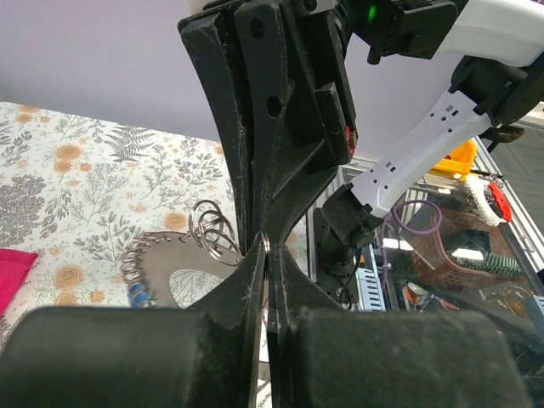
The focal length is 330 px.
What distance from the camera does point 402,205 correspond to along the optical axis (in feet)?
2.44

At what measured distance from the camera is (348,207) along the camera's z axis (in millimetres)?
502

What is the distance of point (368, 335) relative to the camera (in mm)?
32

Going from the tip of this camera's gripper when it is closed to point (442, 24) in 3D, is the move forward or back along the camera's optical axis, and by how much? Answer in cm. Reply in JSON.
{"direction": "forward", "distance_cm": 8.1}

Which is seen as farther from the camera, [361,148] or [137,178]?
[361,148]

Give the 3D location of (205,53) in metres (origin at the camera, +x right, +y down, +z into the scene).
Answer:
(-0.032, -0.071, 0.151)

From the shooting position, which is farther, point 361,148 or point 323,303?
point 361,148

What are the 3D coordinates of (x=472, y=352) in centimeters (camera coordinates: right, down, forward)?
(1.9, 1.4, 3.1)

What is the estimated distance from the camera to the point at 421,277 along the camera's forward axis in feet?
2.05

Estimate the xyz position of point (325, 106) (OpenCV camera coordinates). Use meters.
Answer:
(0.026, -0.052, 0.169)

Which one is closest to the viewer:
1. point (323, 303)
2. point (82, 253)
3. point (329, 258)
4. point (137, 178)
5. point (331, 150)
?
point (323, 303)

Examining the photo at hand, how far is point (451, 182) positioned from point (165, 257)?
0.73 metres

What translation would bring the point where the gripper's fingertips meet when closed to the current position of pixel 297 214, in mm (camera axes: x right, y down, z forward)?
(16, -15, 33)

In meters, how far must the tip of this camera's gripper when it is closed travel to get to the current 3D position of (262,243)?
0.006

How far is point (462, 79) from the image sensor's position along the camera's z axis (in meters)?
0.41

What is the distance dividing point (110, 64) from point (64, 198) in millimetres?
308

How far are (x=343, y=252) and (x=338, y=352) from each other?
0.55m

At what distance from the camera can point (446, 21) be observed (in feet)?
0.75

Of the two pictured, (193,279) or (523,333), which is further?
(523,333)

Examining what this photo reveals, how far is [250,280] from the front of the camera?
0.319 feet

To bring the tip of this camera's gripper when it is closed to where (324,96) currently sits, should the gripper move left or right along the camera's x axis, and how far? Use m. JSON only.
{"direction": "right", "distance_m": 0.029}

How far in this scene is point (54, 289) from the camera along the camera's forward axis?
1.517 feet

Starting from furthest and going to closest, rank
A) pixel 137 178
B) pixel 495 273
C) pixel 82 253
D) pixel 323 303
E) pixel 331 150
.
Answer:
pixel 495 273 → pixel 137 178 → pixel 82 253 → pixel 331 150 → pixel 323 303

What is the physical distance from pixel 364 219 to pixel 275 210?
34.5 centimetres

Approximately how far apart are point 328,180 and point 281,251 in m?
0.08

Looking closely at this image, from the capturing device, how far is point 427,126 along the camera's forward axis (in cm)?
44.7

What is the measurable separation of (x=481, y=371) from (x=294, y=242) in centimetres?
58.6
